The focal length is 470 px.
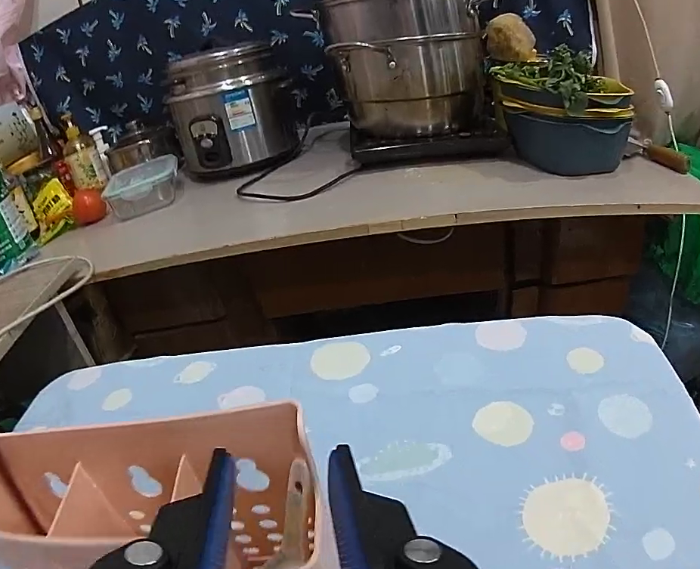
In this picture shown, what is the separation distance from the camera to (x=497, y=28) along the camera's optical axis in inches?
30.57

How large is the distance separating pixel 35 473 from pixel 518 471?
308 mm

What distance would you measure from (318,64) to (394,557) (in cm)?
114.5

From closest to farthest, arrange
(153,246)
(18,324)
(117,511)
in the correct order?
(117,511) < (18,324) < (153,246)

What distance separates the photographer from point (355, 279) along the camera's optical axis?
0.76 metres

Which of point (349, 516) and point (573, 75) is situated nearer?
point (349, 516)

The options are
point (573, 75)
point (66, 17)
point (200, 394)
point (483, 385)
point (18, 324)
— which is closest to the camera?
point (483, 385)

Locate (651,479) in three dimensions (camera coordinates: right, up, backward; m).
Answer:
(0.220, -0.125, -0.261)

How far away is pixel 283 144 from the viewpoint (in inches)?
35.81

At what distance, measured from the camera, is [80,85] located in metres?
1.04

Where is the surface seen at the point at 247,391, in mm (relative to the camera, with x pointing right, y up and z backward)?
(-92, -97, -411)

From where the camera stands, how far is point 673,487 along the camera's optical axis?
0.25 meters

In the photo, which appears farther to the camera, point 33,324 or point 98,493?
point 33,324

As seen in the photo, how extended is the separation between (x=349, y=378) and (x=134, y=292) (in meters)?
0.56

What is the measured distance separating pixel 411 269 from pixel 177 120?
0.53 metres

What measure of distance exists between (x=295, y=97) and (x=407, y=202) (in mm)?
615

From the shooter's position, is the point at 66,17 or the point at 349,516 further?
the point at 66,17

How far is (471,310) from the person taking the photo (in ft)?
2.81

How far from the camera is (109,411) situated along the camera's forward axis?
416 millimetres

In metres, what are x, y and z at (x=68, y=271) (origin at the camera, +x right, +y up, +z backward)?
(-0.421, 0.031, -0.618)

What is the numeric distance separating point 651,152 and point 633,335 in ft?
1.79

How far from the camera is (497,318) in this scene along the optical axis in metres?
0.86

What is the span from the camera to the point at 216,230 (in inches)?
26.57
